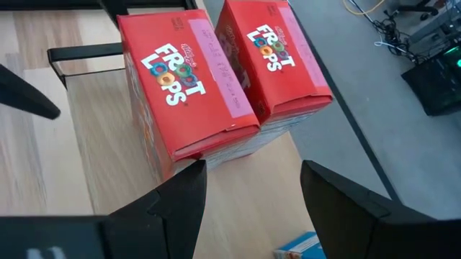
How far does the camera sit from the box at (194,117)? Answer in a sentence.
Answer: Judging by eye, the box at (194,117) is 9.8 cm from the camera.
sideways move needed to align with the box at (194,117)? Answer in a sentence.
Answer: The left/right gap between the gripper fingers and the box at (194,117) measures 2.6 cm to the left.
